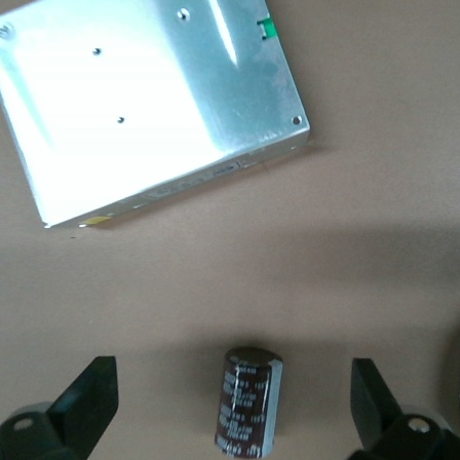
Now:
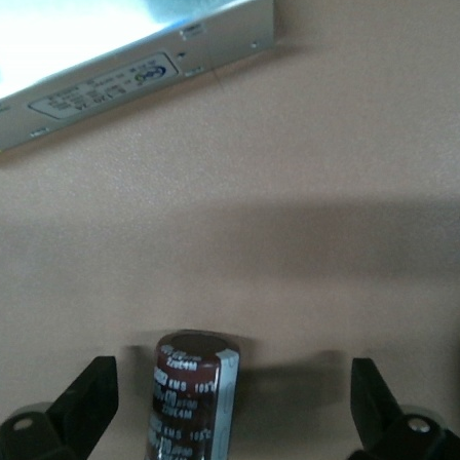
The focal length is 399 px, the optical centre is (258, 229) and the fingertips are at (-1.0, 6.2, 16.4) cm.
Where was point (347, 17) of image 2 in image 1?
[357, 126]
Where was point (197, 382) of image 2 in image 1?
[256, 382]
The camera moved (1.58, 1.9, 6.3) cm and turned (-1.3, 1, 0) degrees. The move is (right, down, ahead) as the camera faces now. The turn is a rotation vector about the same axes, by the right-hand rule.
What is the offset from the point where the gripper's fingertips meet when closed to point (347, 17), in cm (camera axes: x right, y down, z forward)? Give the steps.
Same point in image 1: (357, 126)
Lens distortion: small
With the camera's turn undone = (357, 126) rotated by (1.3, -1, 0) degrees = (350, 117)
Shift in y = 117 - 17 = 100 px
Pixels from centre = 117 - 229 = -112 px
Depth = (focal length × move down - pixels from centre × move ahead) / shift = (399 × 1.9 - (-112) × 6.3) / 100 = (758.1 - (-705.6)) / 100 = 1463.7 / 100 = 14.6 cm
Right of the camera = (x - centre x) × depth / focal length = (347 - 258) × 14.6 / 399 = 3.3 cm
Down from the camera = (y - centre y) × depth / focal length = (17 - 229) × 14.6 / 399 = -7.8 cm
Offset = (right, down, depth) - fingertips = (3.3, -7.8, 14.6) - (-1.0, 6.2, 16.4) = (4.3, -14.0, -1.8) cm
Between the fingers? no
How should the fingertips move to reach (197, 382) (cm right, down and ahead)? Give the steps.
Same point in image 1: (256, 382)
Lens distortion: small
With the camera's turn undone = (256, 382) rotated by (1.3, -1, 0) degrees = (249, 372)
Shift in x = 249 - 197 = 52 px
Pixels from centre = 249 - 258 = -9 px
Depth = (focal length × move right - pixels from centre × move ahead) / shift = (399 × 1.58 - (-9) × 6.3) / 52 = (630.42 - (-56.7)) / 52 = 687.12 / 52 = 13.2 cm
Right of the camera = (x - centre x) × depth / focal length = (197 - 258) × 13.2 / 399 = -2.0 cm
Down from the camera = (y - centre y) × depth / focal length = (382 - 229) × 13.2 / 399 = 5.1 cm
Offset = (right, down, depth) - fingertips = (-2.0, 5.1, 13.2) - (-1.0, 6.2, 16.4) = (-1.0, -1.1, -3.2) cm
Between the fingers? maybe
